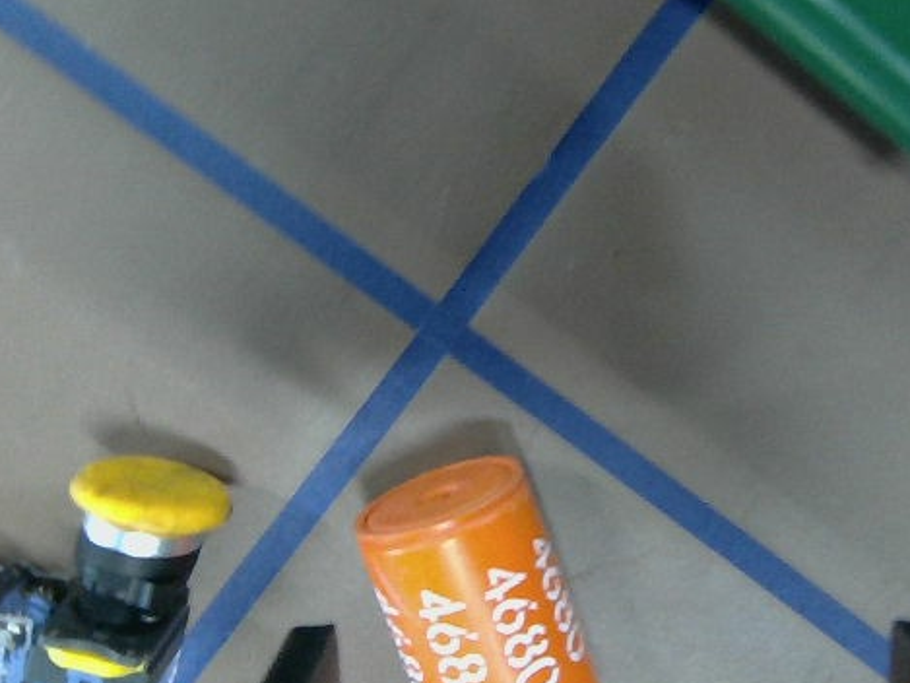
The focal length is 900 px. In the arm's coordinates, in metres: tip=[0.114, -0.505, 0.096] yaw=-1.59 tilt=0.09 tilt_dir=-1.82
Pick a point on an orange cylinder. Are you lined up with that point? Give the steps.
Orange cylinder: at (486, 621)
Going straight down, the gripper lands at: (560, 470)
Offset right in the picture: about -0.023 m
Offset up in the picture: about -0.023 m
Picture right, in the arm's axes = (cos(yaw), sin(yaw)) = (cos(-1.59), sin(-1.59)) = (-0.019, -1.000)
Picture up, in the arm's axes = (-sin(yaw), cos(yaw)) = (1.000, -0.019)
Move = offset right * picture right + offset up * picture up = -0.023 * (-0.019, -1.000) + (-0.023) * (1.000, -0.019) = (-0.023, 0.023) m
Target = tip + move = (0.114, -0.505) + (-0.023, 0.023) = (0.091, -0.482) m
Length of the move = sqrt((-0.023)^2 + 0.023^2) = 0.033 m
Lined up (within 0.02 m)? 0.033 >= 0.02, so no
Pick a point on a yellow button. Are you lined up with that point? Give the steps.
Yellow button: at (136, 520)
Going straight down, the gripper lands at: (560, 470)
Offset right in the picture: about -0.104 m
Offset up in the picture: about 0.003 m
Picture right, in the arm's axes = (cos(yaw), sin(yaw)) = (cos(-1.59), sin(-1.59)) = (-0.019, -1.000)
Picture up, in the arm's axes = (-sin(yaw), cos(yaw)) = (1.000, -0.019)
Move = offset right * picture right + offset up * picture up = -0.104 * (-0.019, -1.000) + 0.003 * (1.000, -0.019) = (0.005, 0.104) m
Target = tip + move = (0.114, -0.505) + (0.005, 0.104) = (0.119, -0.401) m
Length of the move = sqrt(0.005^2 + 0.104^2) = 0.104 m
Lined up (within 0.02 m)? 0.104 >= 0.02, so no
